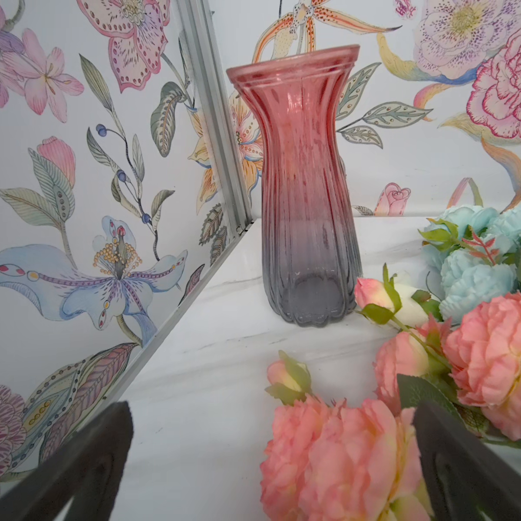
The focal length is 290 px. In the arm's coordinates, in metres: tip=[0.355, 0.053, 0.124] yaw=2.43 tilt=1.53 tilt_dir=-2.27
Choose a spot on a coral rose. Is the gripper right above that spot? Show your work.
Coral rose: pixel (513, 339)
Going straight down, the gripper lands at: (292, 497)
Error right in the picture ≈ 0.113 m
Error up in the picture ≈ 0.046 m
Picture right, in the arm's axes = (cos(yaw), sin(yaw)) = (cos(2.43), sin(2.43)) = (-0.757, 0.653)
Picture up, in the arm's axes = (-sin(yaw), cos(yaw)) = (-0.653, -0.757)
Move = error right × picture right + error up × picture up = 0.113 × (-0.757, 0.653) + 0.046 × (-0.653, -0.757) = (-0.116, 0.039) m
Goal = tip + move = (0.355, 0.053) + (-0.116, 0.039) = (0.239, 0.092) m
Distance to move = √((-0.116)² + 0.039²) = 0.122 m
Lined up (within 0.02 m)? 0.122 ≥ 0.02, so no
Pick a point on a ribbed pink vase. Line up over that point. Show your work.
Ribbed pink vase: pixel (291, 89)
Going straight down, the gripper lands at: (292, 497)
Error right in the picture ≈ 0.023 m
Error up in the picture ≈ 0.164 m
Picture right, in the arm's axes = (cos(yaw), sin(yaw)) = (cos(2.43), sin(2.43)) = (-0.757, 0.653)
Picture up, in the arm's axes = (-sin(yaw), cos(yaw)) = (-0.653, -0.757)
Move = error right × picture right + error up × picture up = 0.023 × (-0.757, 0.653) + 0.164 × (-0.653, -0.757) = (-0.125, -0.109) m
Goal = tip + move = (0.355, 0.053) + (-0.125, -0.109) = (0.230, -0.056) m
Distance to move = √((-0.125)² + (-0.109)²) = 0.166 m
Lined up to begin with (within 0.02 m)? 0.166 ≥ 0.02, so no
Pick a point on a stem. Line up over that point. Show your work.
Stem: pixel (120, 319)
Going straight down, the gripper lands at: (292, 497)
Error right in the picture ≈ -0.202 m
Error up in the picture ≈ 0.209 m
Picture right, in the arm's axes = (cos(yaw), sin(yaw)) = (cos(2.43), sin(2.43)) = (-0.757, 0.653)
Picture up, in the arm's axes = (-sin(yaw), cos(yaw)) = (-0.653, -0.757)
Move = error right × picture right + error up × picture up = -0.202 × (-0.757, 0.653) + 0.209 × (-0.653, -0.757) = (0.016, -0.290) m
Goal = tip + move = (0.355, 0.053) + (0.016, -0.290) = (0.371, -0.237) m
Distance to move = √(0.016² + (-0.290)²) = 0.290 m
Lined up to begin with (within 0.02 m)? 0.290 ≥ 0.02, so no
